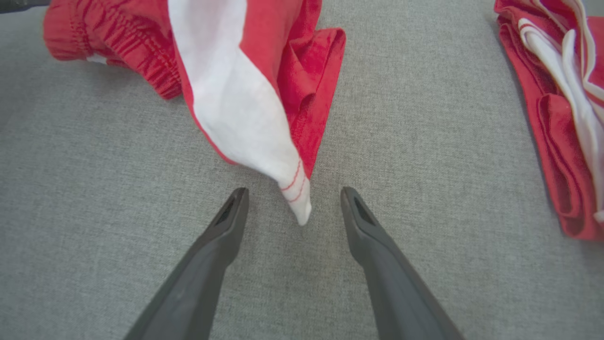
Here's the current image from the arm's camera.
> Of the surface at [177, 193] and the surface at [266, 113], which is a longer way from the camera?
surface at [177, 193]
> What's the distance between the surface at [116, 29] and the surface at [266, 113]? Report lengths in cm.
8.9
> Measure how far the surface at [177, 193] and the surface at [270, 317] are from each other. Report lengths in cm.
7.6
